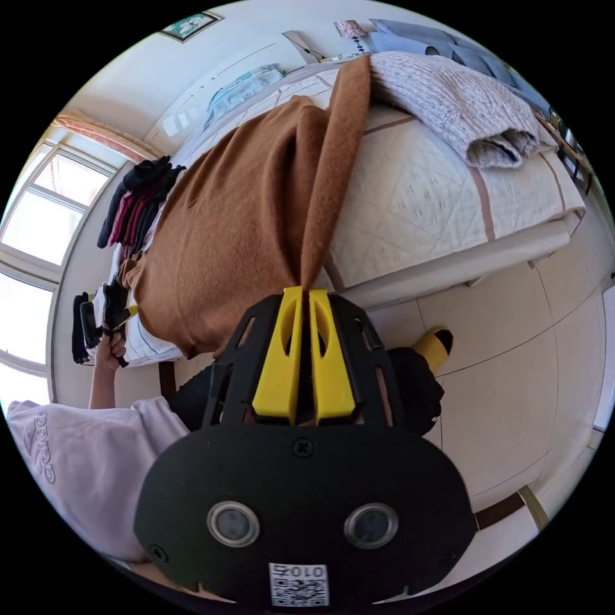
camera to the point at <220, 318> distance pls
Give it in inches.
9.8in

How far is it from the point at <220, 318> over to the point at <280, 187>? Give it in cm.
19.6cm

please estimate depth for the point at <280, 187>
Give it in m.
0.171m

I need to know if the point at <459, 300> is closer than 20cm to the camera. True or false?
false

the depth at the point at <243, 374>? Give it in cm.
6.9cm

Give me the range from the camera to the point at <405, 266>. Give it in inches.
6.7in

